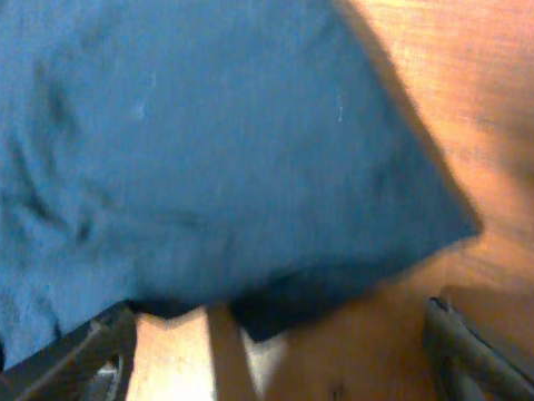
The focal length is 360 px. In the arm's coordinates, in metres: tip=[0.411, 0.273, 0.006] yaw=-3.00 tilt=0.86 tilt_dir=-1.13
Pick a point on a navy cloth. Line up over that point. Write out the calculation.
Navy cloth: pixel (177, 166)
Going straight down, the gripper lands at: (293, 333)
Gap right in the image ~ -0.039 m
Gap up in the image ~ 0.057 m
Image right, in the arm's axes = (cos(yaw), sin(yaw)) = (cos(-3.00), sin(-3.00)) = (-0.990, -0.141)
Image up, in the arm's axes = (-sin(yaw), cos(yaw)) = (0.141, -0.990)
Move = gap right * image right + gap up * image up = -0.039 * (-0.990, -0.141) + 0.057 * (0.141, -0.990) = (0.047, -0.051) m
New position = tip + move = (0.411, 0.273) + (0.047, -0.051) = (0.458, 0.222) m
Distance to move = sqrt(0.047**2 + (-0.051)**2) = 0.069 m
Lined up before moving (within 0.02 m)? 0.069 >= 0.02, so no
